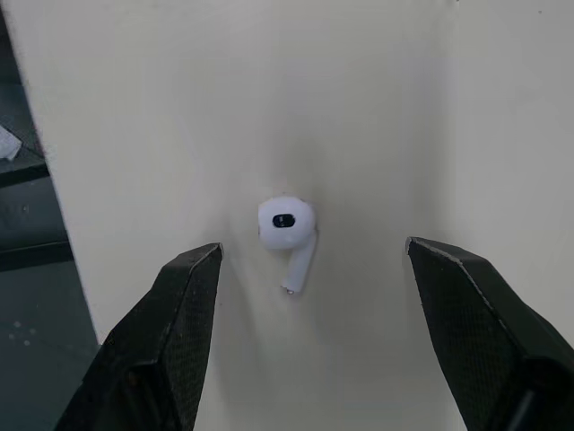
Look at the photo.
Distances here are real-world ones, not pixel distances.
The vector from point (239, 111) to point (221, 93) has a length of 0.7 centimeters.
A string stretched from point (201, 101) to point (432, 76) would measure 6.5 centimeters.
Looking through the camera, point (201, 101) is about 9.8 centimeters away.
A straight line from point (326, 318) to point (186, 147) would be 6.7 centimeters long.
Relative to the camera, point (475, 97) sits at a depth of 9.8 centimeters.
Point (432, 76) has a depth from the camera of 9.7 centimeters.
